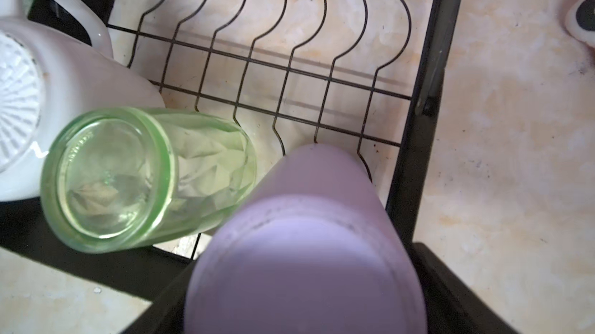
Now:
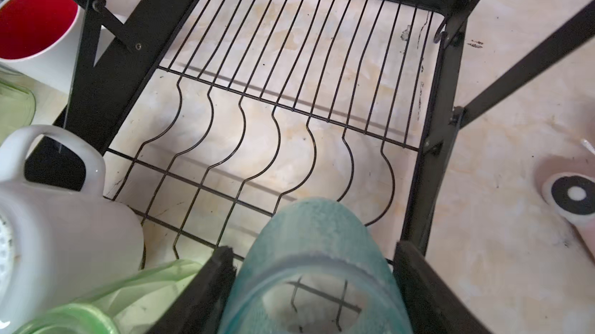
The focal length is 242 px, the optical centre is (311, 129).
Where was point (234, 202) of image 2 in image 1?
[247, 62]
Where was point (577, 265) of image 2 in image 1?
[591, 89]
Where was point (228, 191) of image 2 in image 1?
[239, 54]
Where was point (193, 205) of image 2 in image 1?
[205, 76]
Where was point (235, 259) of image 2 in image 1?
[258, 111]
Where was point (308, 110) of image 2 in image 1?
out of view
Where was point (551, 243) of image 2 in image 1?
[567, 72]
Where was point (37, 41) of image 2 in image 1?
out of view
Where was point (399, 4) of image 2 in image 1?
out of view
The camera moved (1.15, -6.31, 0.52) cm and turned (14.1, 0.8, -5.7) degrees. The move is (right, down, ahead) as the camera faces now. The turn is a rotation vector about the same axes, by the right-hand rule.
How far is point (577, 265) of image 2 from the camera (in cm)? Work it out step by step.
In image 1: (591, 89)
Lens distortion: small, but non-square pixels can throw off triangulation
Depth by eye ≈ 19.9 cm
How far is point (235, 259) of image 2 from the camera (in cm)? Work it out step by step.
In image 1: (258, 111)
Lens distortion: small, but non-square pixels can throw off triangulation
Depth by eye ≈ 19.6 cm
